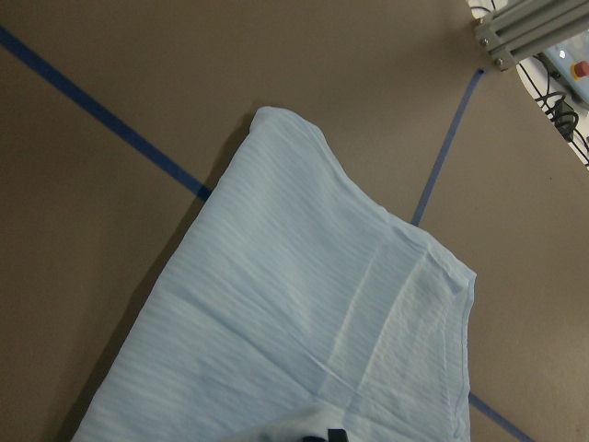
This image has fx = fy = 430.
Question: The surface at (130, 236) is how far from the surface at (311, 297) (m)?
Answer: 0.151m

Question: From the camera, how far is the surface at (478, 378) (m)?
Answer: 0.455m

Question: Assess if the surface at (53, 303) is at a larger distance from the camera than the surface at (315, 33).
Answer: No

